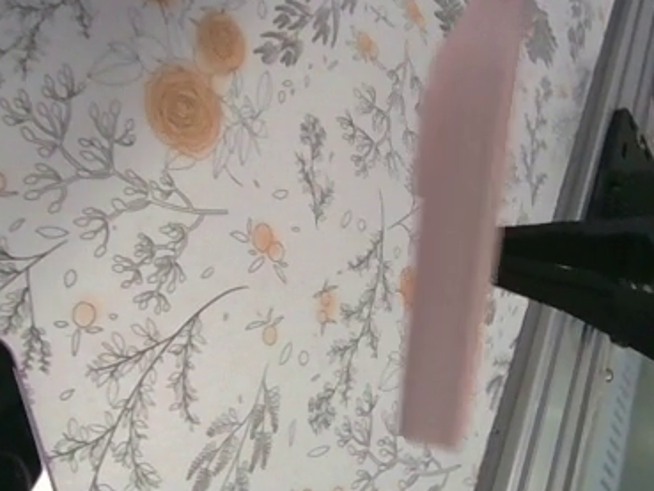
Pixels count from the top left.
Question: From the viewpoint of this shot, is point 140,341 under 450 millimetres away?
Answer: Yes

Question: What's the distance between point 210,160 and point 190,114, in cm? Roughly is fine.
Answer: They're about 2 centimetres apart.

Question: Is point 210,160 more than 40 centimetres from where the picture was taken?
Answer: No

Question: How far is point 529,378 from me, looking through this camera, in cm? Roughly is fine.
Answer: Close to 49 centimetres.

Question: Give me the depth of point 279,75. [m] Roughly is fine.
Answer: I'd estimate 0.36 metres.

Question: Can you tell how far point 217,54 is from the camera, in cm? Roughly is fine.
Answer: It's roughly 33 centimetres from the lens.

